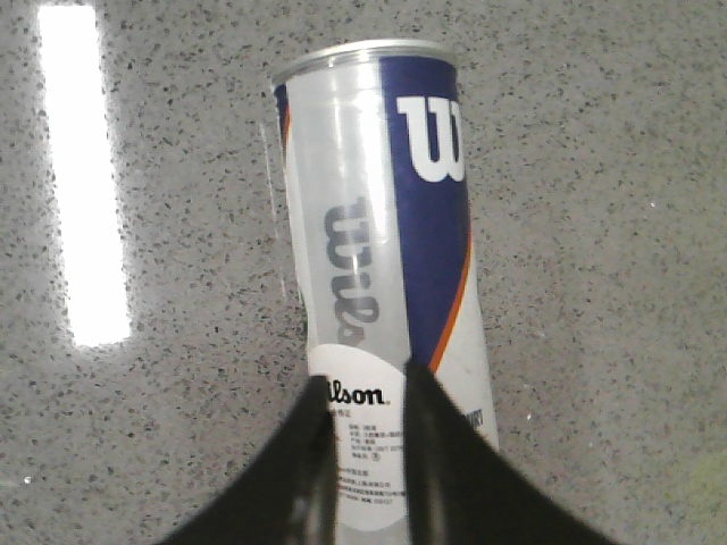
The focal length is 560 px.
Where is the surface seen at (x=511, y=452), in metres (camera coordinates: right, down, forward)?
(0.077, 0.098, 0.286)

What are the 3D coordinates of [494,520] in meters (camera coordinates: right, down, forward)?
(0.015, 0.030, 0.065)

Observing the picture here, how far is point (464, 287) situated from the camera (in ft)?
0.658

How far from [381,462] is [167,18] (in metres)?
0.201

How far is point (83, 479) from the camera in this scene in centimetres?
23.5

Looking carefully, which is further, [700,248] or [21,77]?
[700,248]

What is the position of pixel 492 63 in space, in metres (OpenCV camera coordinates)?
(0.066, -0.097, 0.279)

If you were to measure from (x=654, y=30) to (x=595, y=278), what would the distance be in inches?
5.48

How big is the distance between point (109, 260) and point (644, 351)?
0.274 m

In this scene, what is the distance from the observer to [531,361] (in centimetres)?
28.9

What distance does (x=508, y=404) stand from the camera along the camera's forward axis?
0.285 metres

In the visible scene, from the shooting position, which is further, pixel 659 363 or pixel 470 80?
pixel 659 363

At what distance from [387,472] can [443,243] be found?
3.25 inches

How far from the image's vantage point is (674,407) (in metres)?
0.311

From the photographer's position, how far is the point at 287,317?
0.841 feet

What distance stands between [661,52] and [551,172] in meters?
0.096

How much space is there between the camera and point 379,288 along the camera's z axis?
0.188m

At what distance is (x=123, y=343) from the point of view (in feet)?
0.783

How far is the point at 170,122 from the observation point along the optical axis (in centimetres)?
24.3

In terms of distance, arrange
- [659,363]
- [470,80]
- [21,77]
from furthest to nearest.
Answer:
[659,363], [470,80], [21,77]

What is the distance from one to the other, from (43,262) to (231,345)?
0.083 meters

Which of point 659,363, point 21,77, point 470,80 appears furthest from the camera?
point 659,363

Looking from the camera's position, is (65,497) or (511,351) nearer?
(65,497)
